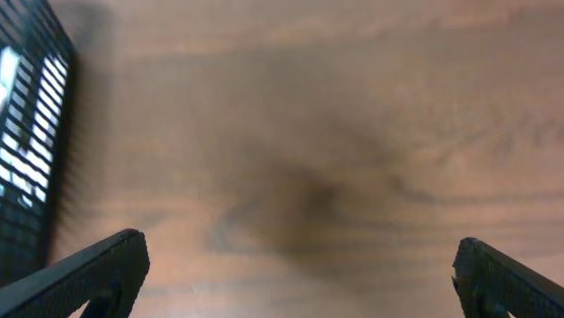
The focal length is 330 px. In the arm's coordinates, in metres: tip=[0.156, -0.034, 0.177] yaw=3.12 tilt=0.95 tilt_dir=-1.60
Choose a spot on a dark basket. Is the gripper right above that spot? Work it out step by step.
Dark basket: at (41, 131)
Where the gripper would land: (294, 302)
Offset right in the picture ≈ -0.224 m
Offset up in the picture ≈ 0.128 m
Picture right, in the arm's axes = (cos(yaw), sin(yaw)) = (cos(3.12), sin(3.12)) = (-1.000, 0.022)
Picture up, in the arm's axes = (-sin(yaw), cos(yaw)) = (-0.022, -1.000)
Move = offset right * picture right + offset up * picture up = -0.224 * (-1.000, 0.022) + 0.128 * (-0.022, -1.000) = (0.221, -0.133) m
New position = tip + move = (0.156, -0.034) + (0.221, -0.133) = (0.377, -0.167) m
Distance to move = sqrt(0.221^2 + (-0.133)^2) = 0.258 m
Lined up (within 0.02 m)? 0.258 >= 0.02, so no
